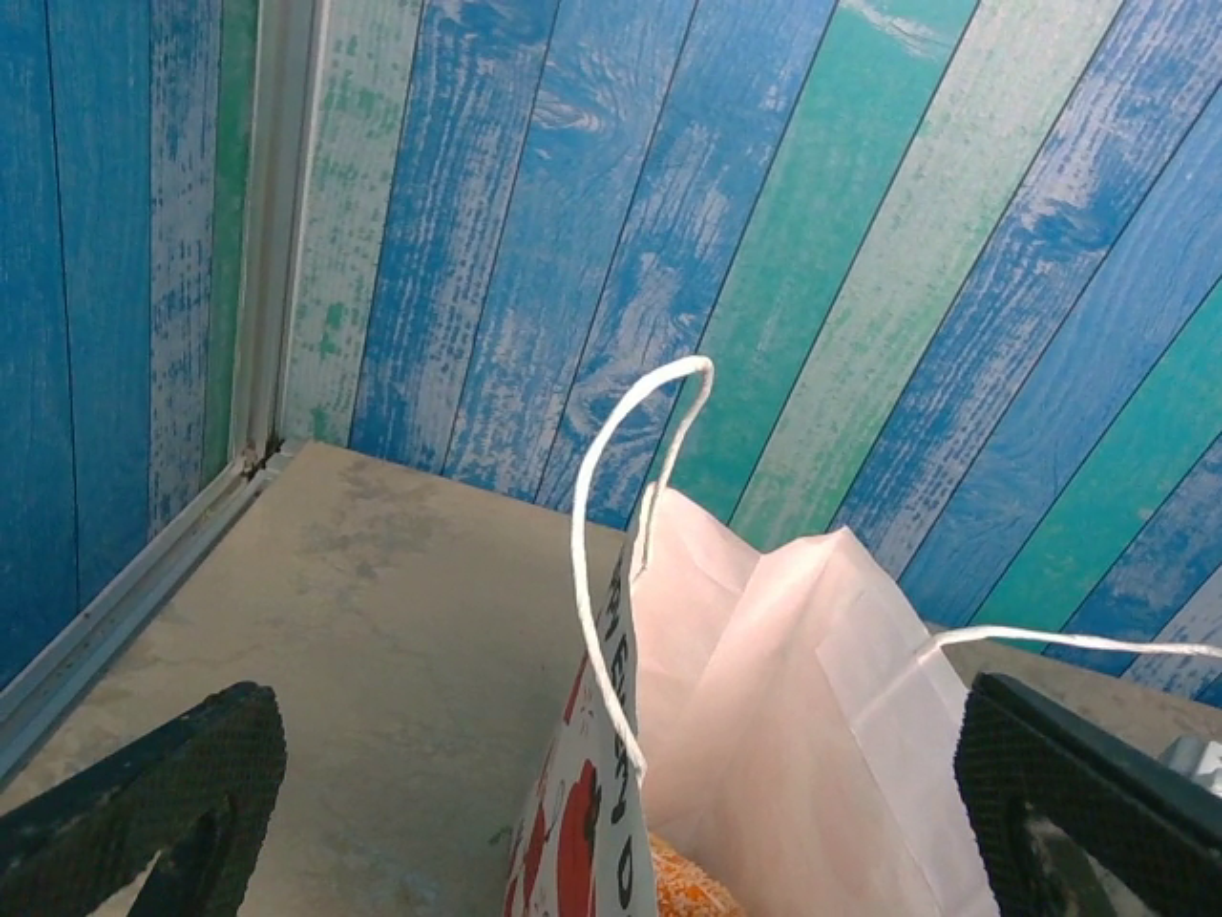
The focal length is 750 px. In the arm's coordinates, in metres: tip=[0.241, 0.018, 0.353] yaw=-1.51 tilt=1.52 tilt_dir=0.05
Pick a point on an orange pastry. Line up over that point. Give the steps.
Orange pastry: pixel (697, 885)
Where the gripper would land: below the picture
Gap right in the picture ≈ 0.105 m
Gap up in the picture ≈ 0.124 m
Picture right, in the arm's axes = (cos(yaw), sin(yaw)) = (cos(-1.51), sin(-1.51)) = (0.061, -0.998)
Picture up, in the arm's axes = (-sin(yaw), cos(yaw)) = (0.998, 0.061)
Move = gap right × picture right + gap up × picture up = 0.105 × (0.061, -0.998) + 0.124 × (0.998, 0.061) = (0.130, -0.097) m
Goal = tip + move = (0.241, 0.018) + (0.130, -0.097) = (0.371, -0.079) m
Distance to move = √(0.130² + (-0.097)²) = 0.162 m
Already lined up (within 0.02 m)? 0.162 ≥ 0.02, so no
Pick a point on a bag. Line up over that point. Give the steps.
Bag: pixel (802, 726)
Where the gripper would land: below the picture
Gap right in the picture ≈ 0.132 m
Gap up in the picture ≈ 0.160 m
Picture right, in the arm's axes = (cos(yaw), sin(yaw)) = (cos(-1.51), sin(-1.51)) = (0.061, -0.998)
Picture up, in the arm's axes = (-sin(yaw), cos(yaw)) = (0.998, 0.061)
Move = gap right × picture right + gap up × picture up = 0.132 × (0.061, -0.998) + 0.160 × (0.998, 0.061) = (0.168, -0.122) m
Goal = tip + move = (0.241, 0.018) + (0.168, -0.122) = (0.409, -0.104) m
Distance to move = √(0.168² + (-0.122)²) = 0.208 m
Already lined up (within 0.02 m)? 0.208 ≥ 0.02, so no
